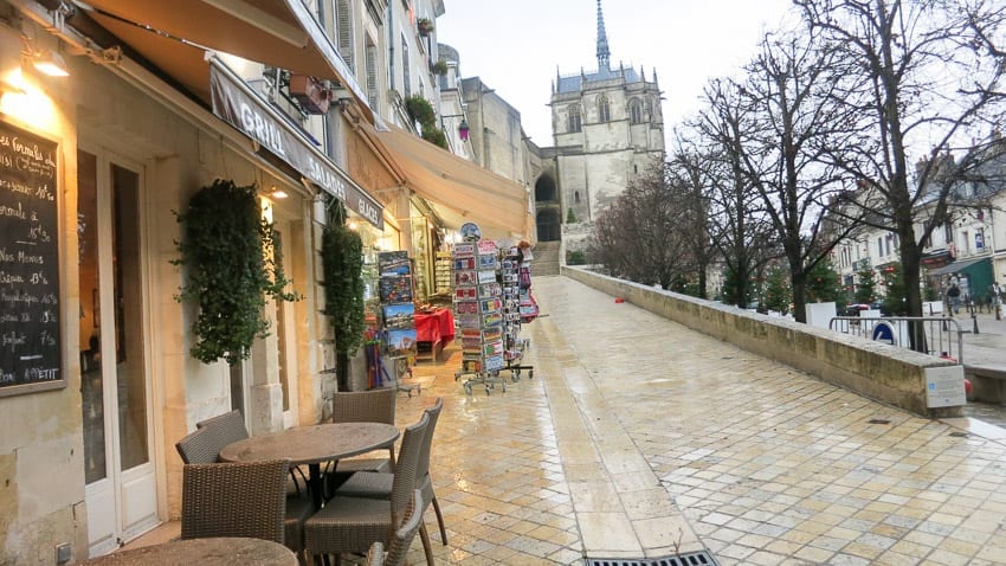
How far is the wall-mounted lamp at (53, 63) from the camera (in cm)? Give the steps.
Endpoints: (32, 64), (66, 65)
Physical span ~ 14.3 cm
Span in pixels = sqrt((66 - 32)**2 + (65 - 64)**2) = 34 px
Focal length ~ 630 px
Depth = focal length * physical span / span in pixels = 630 * 14.3 / 34 = 265.0 cm
